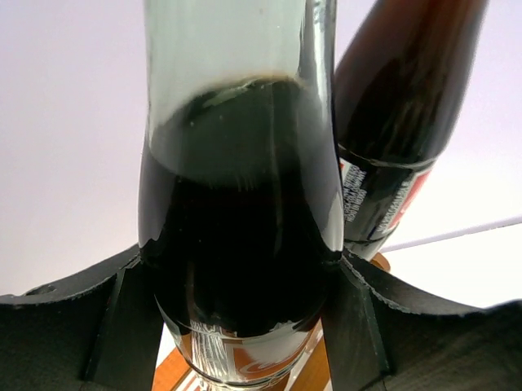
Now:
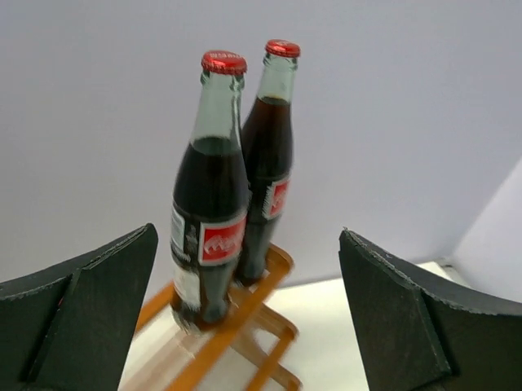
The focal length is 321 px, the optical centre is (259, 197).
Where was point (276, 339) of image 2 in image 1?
hidden
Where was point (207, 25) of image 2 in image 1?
out of view
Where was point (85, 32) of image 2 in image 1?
out of view
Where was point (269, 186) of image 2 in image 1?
[405, 181]
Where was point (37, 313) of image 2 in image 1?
on the gripper
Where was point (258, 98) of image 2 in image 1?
out of view
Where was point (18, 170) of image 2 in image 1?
out of view
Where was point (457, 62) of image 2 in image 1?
out of view
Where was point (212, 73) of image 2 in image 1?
out of view
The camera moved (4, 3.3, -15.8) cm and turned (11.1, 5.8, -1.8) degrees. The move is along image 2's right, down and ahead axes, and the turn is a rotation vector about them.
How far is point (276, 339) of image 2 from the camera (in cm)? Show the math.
In image 1: hidden, so can't triangulate
Estimated depth ≈ 58.0 cm
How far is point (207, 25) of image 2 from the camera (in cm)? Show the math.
In image 1: out of view, so can't triangulate
Estimated depth ≈ 38.7 cm
